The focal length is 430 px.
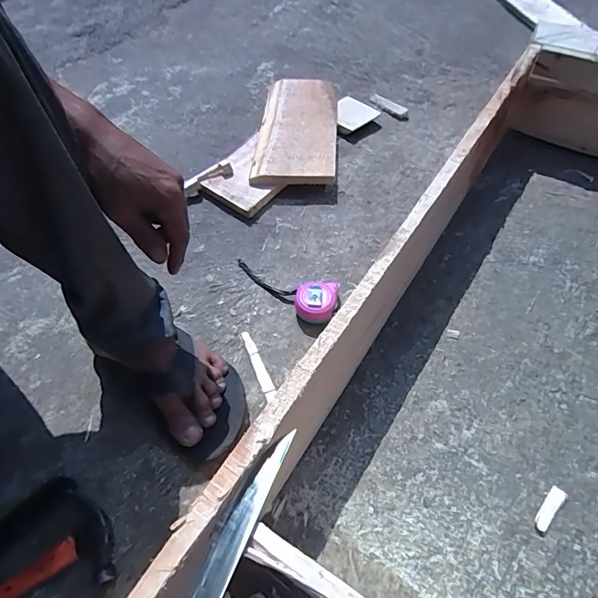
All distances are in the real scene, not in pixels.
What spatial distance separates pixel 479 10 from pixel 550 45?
57.2 centimetres

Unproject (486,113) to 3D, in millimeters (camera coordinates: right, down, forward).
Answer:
(270, -267, 621)

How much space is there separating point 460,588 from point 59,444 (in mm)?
475

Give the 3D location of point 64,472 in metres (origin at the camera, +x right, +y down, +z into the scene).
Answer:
(-0.273, 0.201, 0.499)

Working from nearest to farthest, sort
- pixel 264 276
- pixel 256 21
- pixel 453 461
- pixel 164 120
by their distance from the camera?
1. pixel 453 461
2. pixel 264 276
3. pixel 164 120
4. pixel 256 21

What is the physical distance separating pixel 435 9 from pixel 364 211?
811 millimetres

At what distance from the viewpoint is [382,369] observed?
561mm

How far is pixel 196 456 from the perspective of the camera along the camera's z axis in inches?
19.66

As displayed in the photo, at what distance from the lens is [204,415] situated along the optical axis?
500 mm

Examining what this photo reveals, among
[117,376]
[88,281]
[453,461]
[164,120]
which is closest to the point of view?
[88,281]

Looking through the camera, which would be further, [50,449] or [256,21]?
[256,21]

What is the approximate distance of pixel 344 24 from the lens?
1141 mm

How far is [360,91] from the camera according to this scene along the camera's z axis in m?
0.94

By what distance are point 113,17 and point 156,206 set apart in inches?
43.98

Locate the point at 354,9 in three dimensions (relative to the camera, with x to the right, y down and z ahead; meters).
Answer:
(0.149, -0.781, 1.158)

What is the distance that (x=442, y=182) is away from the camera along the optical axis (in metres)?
0.54

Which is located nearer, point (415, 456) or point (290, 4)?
point (415, 456)

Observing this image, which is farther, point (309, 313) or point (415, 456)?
point (309, 313)

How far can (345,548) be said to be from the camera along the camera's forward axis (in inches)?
17.46

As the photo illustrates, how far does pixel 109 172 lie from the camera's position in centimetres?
37.8

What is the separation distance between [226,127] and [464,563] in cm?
82.6

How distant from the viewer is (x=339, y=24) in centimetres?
113.7

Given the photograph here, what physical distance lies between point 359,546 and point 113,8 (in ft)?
4.79
